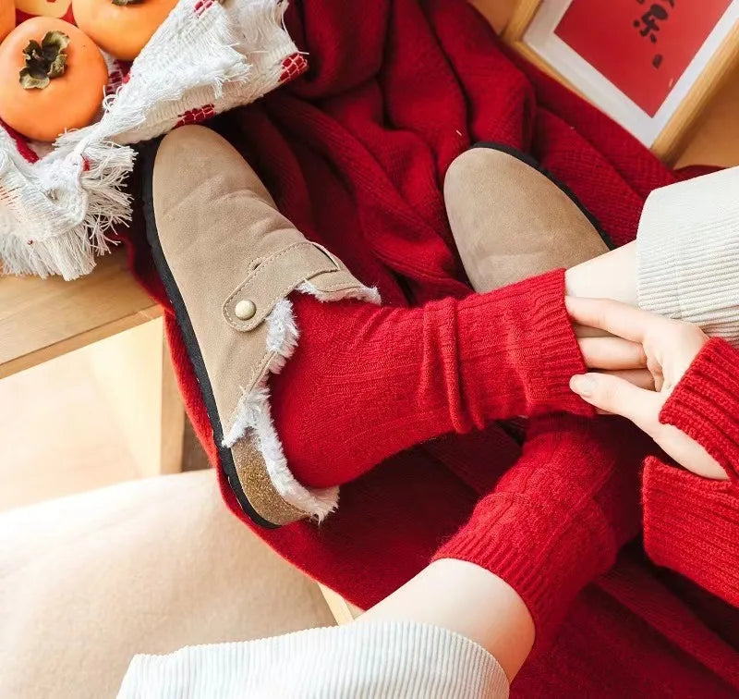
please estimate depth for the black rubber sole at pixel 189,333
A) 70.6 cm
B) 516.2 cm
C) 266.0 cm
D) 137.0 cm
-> A) 70.6 cm
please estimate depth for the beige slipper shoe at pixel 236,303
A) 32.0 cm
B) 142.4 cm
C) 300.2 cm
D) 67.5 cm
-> D) 67.5 cm
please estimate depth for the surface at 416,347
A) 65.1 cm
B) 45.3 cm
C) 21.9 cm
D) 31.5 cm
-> A) 65.1 cm
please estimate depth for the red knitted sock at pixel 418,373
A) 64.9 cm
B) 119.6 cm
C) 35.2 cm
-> A) 64.9 cm
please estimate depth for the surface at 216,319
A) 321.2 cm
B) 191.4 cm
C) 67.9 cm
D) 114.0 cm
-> C) 67.9 cm
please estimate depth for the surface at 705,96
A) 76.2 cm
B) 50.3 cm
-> A) 76.2 cm
